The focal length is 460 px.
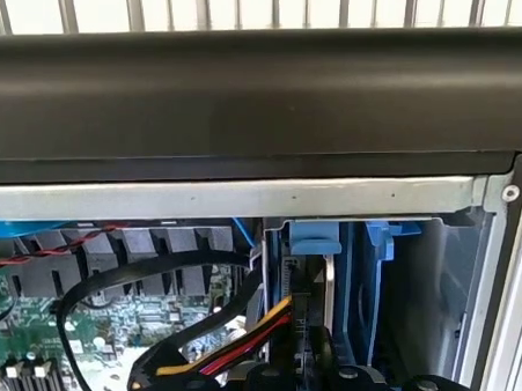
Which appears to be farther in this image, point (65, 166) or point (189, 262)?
point (189, 262)

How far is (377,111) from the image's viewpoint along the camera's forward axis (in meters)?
0.119

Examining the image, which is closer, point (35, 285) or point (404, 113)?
point (404, 113)

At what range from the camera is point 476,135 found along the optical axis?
121 mm

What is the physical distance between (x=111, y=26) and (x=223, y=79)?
0.184m

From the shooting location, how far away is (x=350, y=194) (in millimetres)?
128

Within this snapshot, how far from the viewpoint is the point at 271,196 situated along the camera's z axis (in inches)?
5.06

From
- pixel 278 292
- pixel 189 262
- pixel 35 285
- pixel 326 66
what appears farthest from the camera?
pixel 35 285

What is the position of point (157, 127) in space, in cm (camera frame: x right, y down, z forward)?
(-2.7, -1.8, 12.0)

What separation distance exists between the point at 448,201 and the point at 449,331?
71mm

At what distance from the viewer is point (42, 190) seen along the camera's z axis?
0.128m

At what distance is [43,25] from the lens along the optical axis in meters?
0.268

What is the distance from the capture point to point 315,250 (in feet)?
0.475

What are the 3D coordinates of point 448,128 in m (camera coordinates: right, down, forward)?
(0.050, -0.018, 0.121)

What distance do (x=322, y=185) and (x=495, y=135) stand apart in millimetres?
48

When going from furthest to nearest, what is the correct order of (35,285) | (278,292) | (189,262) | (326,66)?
(35,285) > (189,262) > (278,292) > (326,66)

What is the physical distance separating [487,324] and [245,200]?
0.296 ft

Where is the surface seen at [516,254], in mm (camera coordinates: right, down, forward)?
(193, 44, 339)

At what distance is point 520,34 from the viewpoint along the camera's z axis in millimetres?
120

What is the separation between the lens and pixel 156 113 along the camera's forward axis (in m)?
0.119

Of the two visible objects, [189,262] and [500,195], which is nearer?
[500,195]
